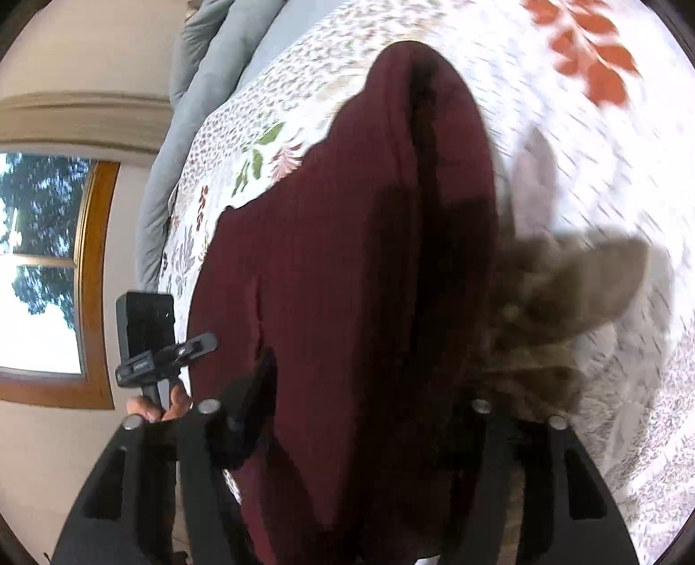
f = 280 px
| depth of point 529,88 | 68 mm |
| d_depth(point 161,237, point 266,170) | 520 mm |
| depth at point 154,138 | 1210 mm |
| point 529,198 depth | 74 mm |
